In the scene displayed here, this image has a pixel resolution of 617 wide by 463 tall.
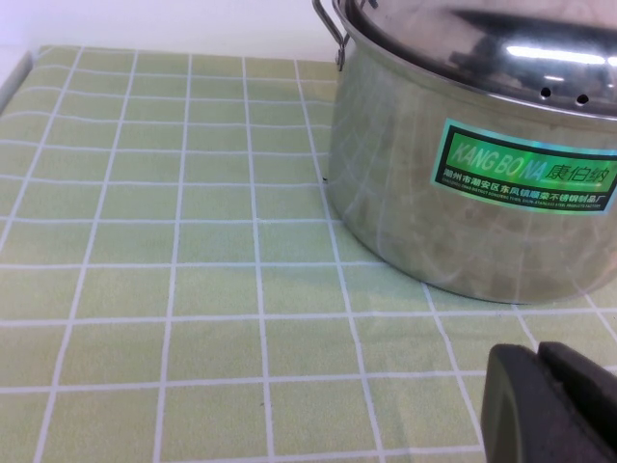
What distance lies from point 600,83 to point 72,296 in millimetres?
289

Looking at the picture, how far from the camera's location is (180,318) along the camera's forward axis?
0.327 m

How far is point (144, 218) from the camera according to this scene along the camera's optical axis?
15.43 inches

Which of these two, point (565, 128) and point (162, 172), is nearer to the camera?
point (565, 128)

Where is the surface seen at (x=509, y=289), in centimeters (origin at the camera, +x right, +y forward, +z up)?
(12.1, 34.6, -3.0)

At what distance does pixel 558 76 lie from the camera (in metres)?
0.256

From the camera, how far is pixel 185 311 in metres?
0.332

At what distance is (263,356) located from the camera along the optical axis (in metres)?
0.312

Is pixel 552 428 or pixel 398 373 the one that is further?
pixel 398 373

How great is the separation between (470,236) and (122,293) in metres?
0.200

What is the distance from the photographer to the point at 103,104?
0.506 meters

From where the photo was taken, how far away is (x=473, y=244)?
1.071 feet

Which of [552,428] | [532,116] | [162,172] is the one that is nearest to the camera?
[552,428]

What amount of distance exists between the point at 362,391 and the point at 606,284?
186 millimetres

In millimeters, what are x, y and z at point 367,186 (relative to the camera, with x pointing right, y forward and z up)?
(38, 352, 32)

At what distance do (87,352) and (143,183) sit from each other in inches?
6.07

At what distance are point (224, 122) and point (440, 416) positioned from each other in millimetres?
314

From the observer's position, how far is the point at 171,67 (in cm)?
57.5

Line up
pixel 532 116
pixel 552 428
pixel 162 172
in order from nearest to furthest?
pixel 552 428
pixel 532 116
pixel 162 172

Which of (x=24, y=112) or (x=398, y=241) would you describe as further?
(x=24, y=112)

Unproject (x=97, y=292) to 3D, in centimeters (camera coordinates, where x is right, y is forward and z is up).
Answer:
(-11.9, 33.7, -3.1)

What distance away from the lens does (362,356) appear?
0.317 meters

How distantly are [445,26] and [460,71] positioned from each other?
0.075 feet
